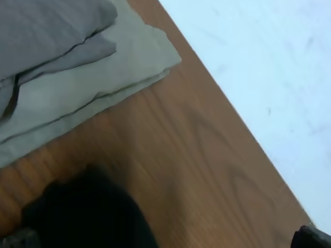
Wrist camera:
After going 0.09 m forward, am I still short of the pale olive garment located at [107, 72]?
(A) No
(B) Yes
(B) Yes

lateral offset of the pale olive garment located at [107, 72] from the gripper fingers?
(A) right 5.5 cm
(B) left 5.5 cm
(B) left 5.5 cm

